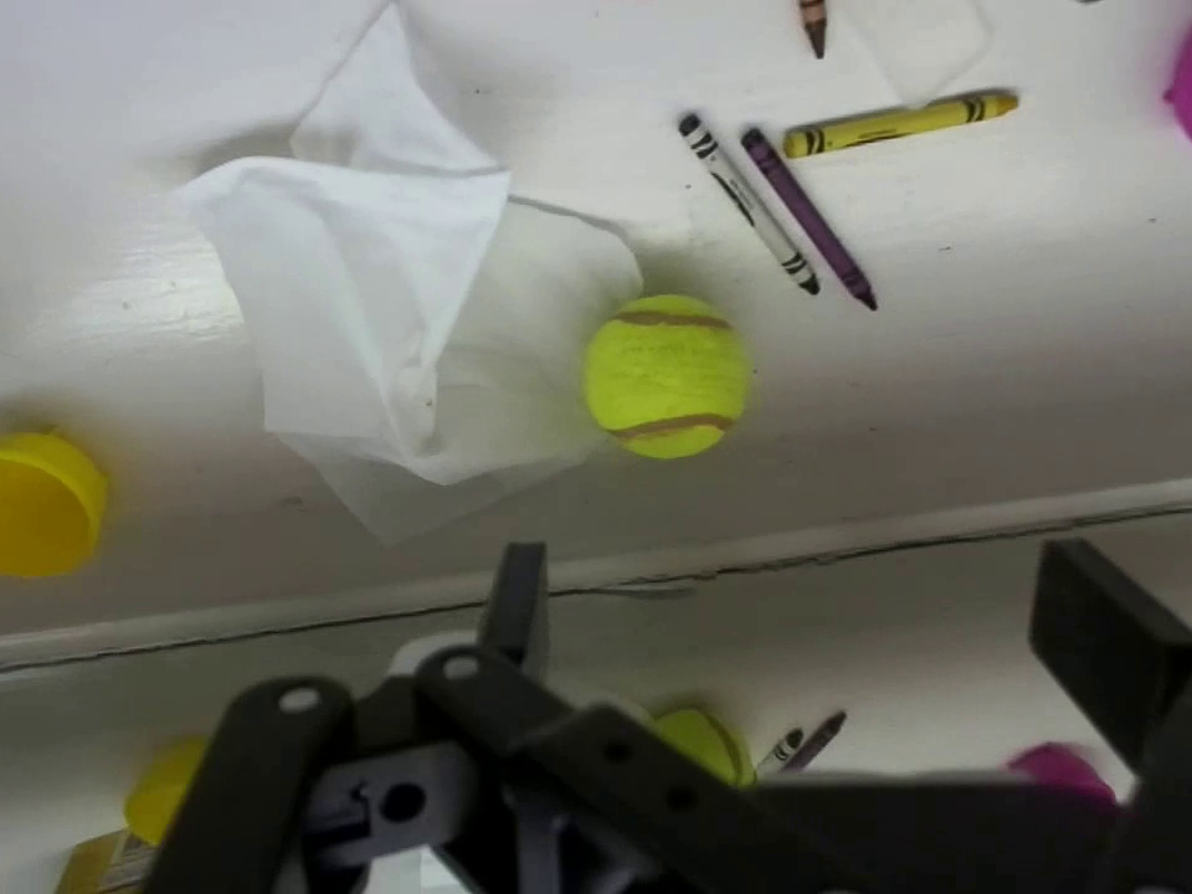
Input: Ignore everything else; how wide is the tennis ball near <667, 376>?
Output: 6.1 centimeters
Input: What depth does the camera see the white crumpled tissue near <358, 287> at?
Output: 35.9 centimeters
Input: Depth estimate for the yellow cup near <24, 503>, please.
Output: 37.9 centimeters
